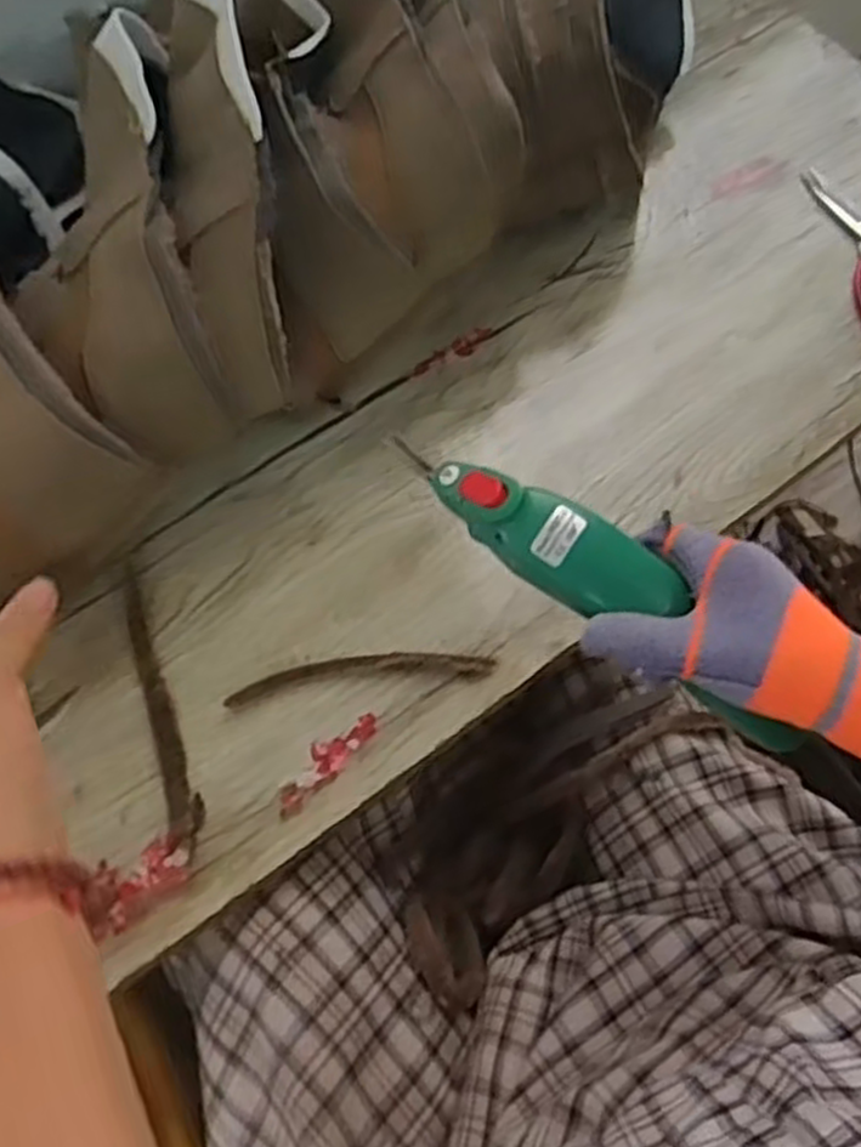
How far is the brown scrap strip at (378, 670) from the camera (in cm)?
51.8
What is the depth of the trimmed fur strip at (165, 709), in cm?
50.3
